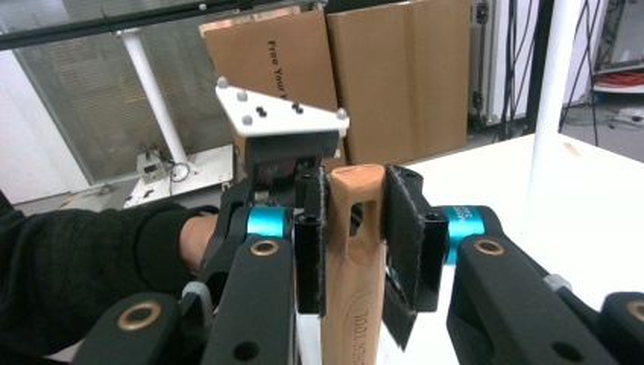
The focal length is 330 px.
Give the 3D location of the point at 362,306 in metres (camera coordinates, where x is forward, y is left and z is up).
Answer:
(0.116, -0.014, -0.044)

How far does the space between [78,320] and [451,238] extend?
37.1 cm

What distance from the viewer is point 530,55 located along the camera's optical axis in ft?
4.070

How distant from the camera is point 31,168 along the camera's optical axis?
2.138 metres

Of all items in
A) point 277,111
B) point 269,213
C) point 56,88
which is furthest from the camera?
point 56,88

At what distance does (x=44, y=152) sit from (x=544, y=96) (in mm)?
2702

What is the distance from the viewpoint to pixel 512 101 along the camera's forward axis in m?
1.228

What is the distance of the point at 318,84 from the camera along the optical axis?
1.664m

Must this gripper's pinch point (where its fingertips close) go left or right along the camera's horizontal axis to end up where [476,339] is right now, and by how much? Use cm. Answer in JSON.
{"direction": "right", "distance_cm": 2.2}

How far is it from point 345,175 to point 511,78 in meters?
1.329

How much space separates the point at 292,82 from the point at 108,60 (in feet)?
3.964

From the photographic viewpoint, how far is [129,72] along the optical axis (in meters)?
2.015

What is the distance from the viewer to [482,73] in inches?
75.78

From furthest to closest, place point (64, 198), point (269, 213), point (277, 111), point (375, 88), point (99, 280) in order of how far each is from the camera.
point (64, 198), point (375, 88), point (99, 280), point (277, 111), point (269, 213)

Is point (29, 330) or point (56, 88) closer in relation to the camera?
point (29, 330)

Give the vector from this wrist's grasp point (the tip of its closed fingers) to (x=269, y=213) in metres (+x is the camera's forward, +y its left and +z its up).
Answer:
(-0.026, 0.023, -0.002)

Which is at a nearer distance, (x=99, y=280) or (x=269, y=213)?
(x=269, y=213)

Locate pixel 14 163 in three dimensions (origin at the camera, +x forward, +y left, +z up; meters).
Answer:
(2.106, 1.975, 0.118)

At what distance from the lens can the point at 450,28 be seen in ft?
5.483

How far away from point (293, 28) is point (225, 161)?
3.169ft

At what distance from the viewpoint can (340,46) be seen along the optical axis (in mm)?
1558

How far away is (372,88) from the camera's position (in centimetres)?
168.0

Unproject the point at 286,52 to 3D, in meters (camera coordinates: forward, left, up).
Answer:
(1.576, 0.170, 0.618)

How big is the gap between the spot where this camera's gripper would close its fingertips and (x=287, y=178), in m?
0.104

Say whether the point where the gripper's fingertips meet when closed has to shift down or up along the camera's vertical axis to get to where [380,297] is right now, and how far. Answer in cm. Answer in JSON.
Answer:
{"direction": "down", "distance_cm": 3.5}

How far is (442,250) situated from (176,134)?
2129mm
